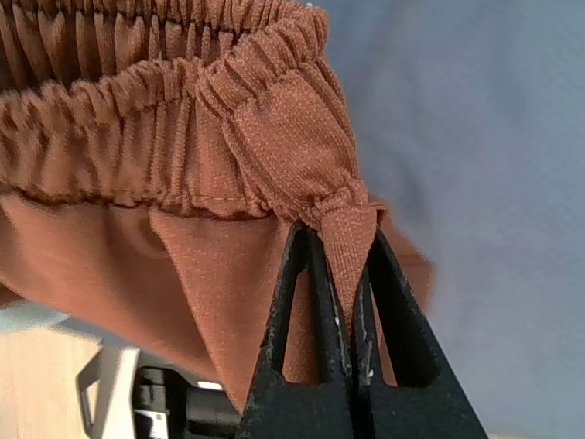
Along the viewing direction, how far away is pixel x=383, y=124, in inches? About 14.9 in
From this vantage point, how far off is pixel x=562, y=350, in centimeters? About 38.7 cm
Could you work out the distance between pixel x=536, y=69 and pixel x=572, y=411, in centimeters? About 27.1 cm
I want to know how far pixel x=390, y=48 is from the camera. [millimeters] About 366 mm
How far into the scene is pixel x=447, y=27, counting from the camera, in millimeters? About 357 mm
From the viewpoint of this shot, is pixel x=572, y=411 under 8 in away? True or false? False
